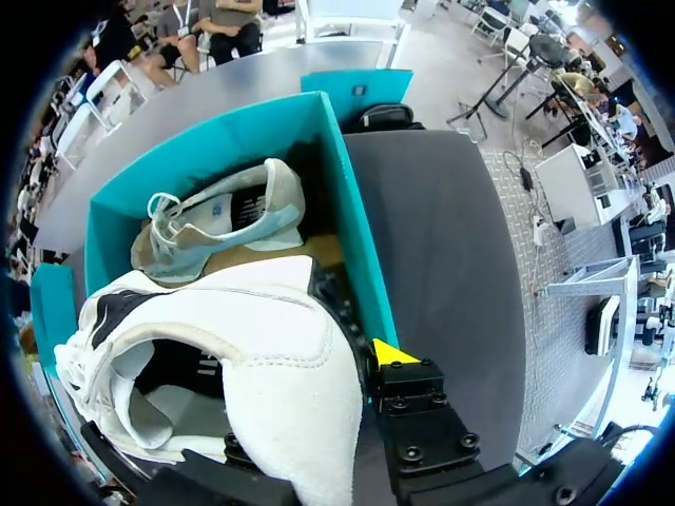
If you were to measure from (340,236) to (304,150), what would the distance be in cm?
13.2

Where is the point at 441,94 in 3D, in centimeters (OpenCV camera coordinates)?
(70.9, -131.6, 130.1)

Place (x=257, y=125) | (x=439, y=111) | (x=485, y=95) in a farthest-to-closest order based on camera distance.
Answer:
(x=439, y=111) > (x=485, y=95) > (x=257, y=125)

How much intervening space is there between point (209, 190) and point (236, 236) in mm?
64

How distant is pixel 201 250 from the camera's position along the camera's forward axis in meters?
0.19

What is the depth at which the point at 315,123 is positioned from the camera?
0.23m

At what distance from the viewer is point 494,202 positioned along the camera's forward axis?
13.89 inches

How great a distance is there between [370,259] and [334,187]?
0.11 m

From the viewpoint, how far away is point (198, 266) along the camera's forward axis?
25.3cm

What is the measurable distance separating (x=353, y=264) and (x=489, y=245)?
10.54 inches

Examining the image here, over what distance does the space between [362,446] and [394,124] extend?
107.3 centimetres

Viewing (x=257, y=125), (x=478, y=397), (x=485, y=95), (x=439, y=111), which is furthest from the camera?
(x=439, y=111)

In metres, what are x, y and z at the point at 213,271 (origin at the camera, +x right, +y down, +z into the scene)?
(-0.202, 0.018, 0.278)

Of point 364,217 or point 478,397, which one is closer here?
point 364,217

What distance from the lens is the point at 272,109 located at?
0.605 feet

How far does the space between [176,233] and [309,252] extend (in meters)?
0.17

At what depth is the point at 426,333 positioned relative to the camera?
1.012 ft

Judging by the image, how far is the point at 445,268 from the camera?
0.33m

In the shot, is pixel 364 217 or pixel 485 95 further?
pixel 485 95

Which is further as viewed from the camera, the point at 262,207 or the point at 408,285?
the point at 408,285

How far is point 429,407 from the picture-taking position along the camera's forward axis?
6.5 cm

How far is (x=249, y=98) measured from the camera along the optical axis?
1.03 m

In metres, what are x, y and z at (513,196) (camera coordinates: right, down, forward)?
(1.190, -0.466, 1.281)
